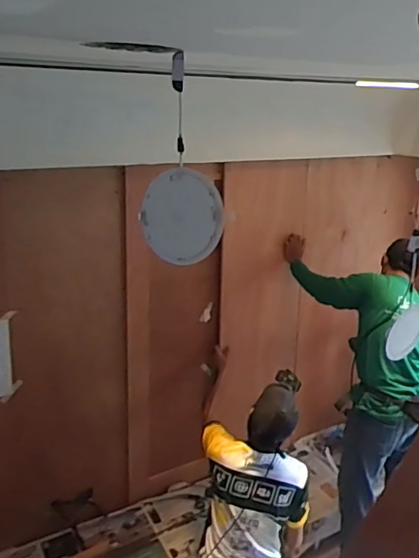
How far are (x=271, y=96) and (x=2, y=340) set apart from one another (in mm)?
1365

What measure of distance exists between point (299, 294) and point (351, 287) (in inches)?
16.42

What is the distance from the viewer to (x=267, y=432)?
6.429 ft

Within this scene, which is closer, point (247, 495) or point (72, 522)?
point (247, 495)

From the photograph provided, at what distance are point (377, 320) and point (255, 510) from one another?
86.5 centimetres

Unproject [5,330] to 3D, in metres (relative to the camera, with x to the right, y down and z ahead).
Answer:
(-0.700, 0.169, 1.967)

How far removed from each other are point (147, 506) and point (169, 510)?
96 mm

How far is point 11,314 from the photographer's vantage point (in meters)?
1.982

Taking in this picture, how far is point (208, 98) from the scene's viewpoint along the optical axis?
1892 mm

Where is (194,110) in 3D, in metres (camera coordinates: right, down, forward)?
(-0.053, -0.598, 1.869)

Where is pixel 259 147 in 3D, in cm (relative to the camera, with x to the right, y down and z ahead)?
(21.1, -55.8, 223.6)

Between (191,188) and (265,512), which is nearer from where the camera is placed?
(191,188)

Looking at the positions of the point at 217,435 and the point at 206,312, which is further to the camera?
the point at 206,312

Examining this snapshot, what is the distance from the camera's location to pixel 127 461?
246.4 cm

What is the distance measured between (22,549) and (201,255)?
76.16 inches

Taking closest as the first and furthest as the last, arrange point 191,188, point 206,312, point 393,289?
point 191,188 → point 393,289 → point 206,312

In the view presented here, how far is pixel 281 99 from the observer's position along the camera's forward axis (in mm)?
2176

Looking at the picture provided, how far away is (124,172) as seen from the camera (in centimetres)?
198.5

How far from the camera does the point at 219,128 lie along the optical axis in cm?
201.8

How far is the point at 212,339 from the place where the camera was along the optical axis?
252.0cm

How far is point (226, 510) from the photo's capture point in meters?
2.059

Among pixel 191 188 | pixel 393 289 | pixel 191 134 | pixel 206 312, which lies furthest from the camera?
pixel 206 312

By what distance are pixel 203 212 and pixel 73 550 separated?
6.357 feet
